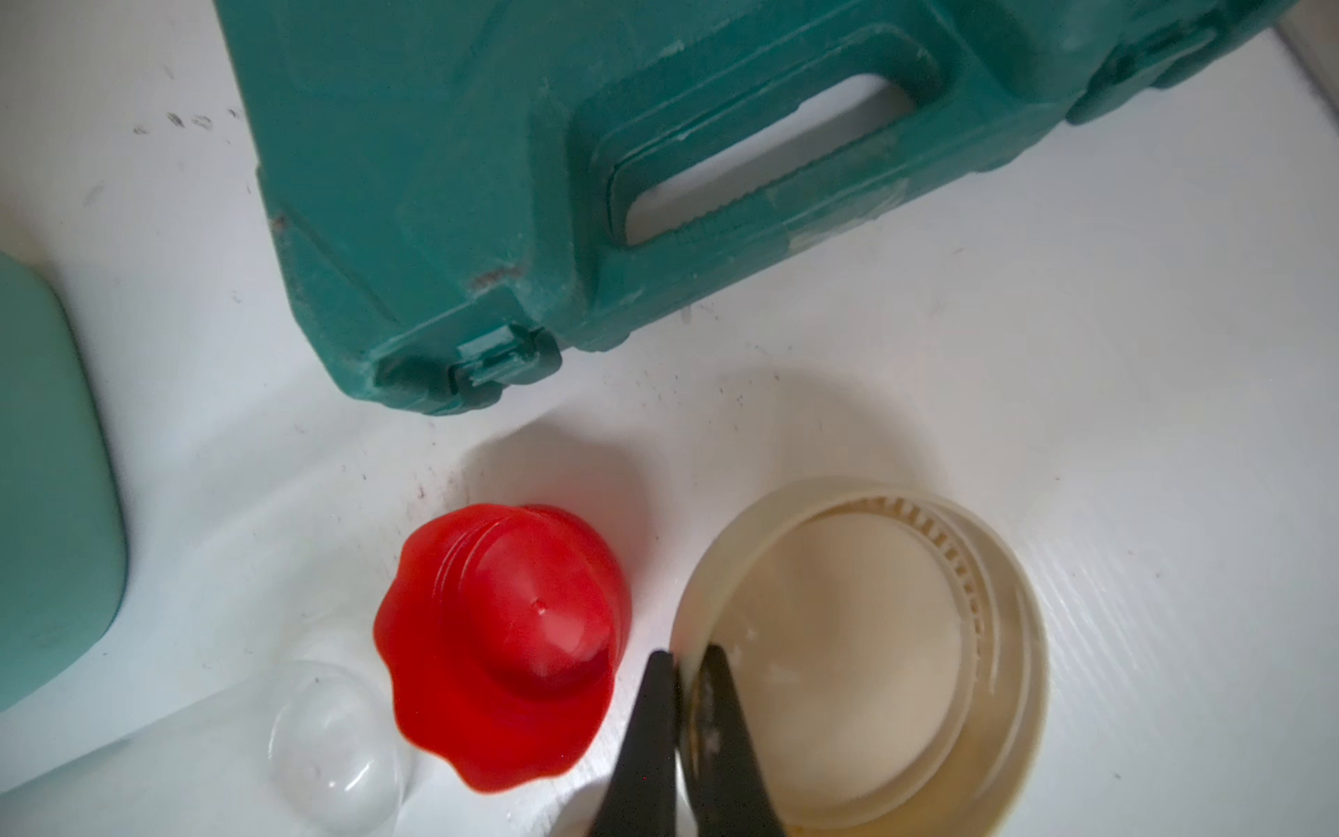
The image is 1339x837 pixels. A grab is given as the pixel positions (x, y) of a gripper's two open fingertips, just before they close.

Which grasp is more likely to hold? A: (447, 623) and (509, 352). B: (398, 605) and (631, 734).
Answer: B

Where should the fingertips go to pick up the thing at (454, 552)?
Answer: [[456, 498], [604, 746]]

